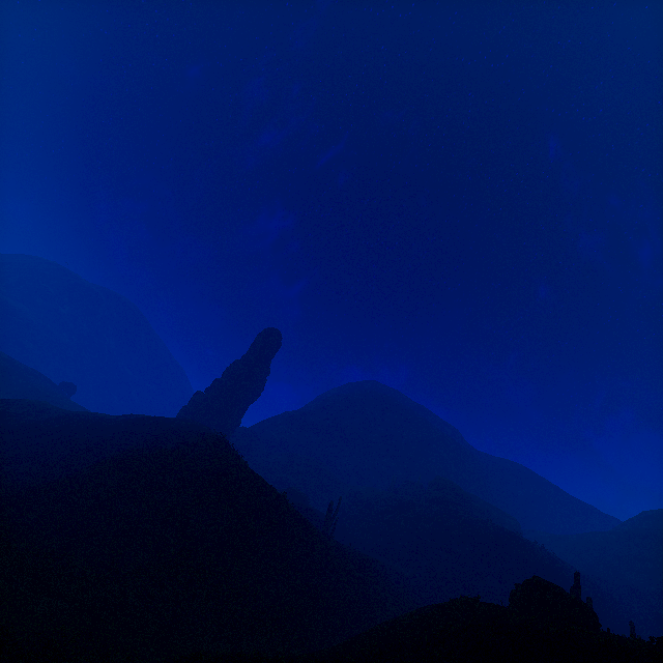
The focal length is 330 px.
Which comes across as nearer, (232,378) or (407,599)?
(407,599)

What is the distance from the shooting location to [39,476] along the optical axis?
33000 mm

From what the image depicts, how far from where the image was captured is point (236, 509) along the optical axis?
90.9 feet

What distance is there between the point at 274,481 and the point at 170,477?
4029 cm

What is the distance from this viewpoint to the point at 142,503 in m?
26.6

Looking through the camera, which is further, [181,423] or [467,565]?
[181,423]

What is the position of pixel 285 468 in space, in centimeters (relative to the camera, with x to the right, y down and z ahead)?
(-975, 2904, 7012)

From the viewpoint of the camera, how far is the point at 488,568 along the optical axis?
4200cm

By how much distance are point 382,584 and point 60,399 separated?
83.7m

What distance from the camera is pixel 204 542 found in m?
24.3

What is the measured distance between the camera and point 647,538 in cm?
5303

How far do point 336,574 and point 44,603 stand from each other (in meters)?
22.8

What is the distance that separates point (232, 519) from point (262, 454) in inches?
2142

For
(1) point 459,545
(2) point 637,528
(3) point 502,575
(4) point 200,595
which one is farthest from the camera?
(2) point 637,528

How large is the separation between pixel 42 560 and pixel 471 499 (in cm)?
6157

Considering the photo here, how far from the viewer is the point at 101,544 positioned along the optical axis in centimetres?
2300

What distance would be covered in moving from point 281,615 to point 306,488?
45.6m

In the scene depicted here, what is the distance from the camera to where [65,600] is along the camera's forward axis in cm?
1667

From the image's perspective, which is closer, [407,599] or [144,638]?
[144,638]

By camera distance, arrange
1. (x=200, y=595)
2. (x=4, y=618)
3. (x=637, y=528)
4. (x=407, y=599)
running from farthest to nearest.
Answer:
(x=637, y=528) > (x=407, y=599) > (x=200, y=595) > (x=4, y=618)

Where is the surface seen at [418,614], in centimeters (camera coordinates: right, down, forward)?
(474, 1552, 1816)

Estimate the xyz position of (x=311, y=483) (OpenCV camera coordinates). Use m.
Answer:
(-4.16, 31.22, 68.19)

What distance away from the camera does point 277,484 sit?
66000 mm
